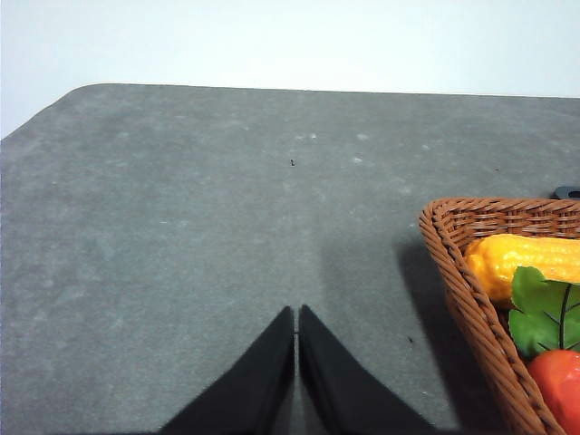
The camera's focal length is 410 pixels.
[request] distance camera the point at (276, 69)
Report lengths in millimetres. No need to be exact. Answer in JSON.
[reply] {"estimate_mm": 699}
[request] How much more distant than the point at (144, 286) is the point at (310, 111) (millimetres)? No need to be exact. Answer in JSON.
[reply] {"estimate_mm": 334}
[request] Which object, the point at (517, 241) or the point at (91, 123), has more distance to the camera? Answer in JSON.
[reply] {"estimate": "point at (91, 123)"}
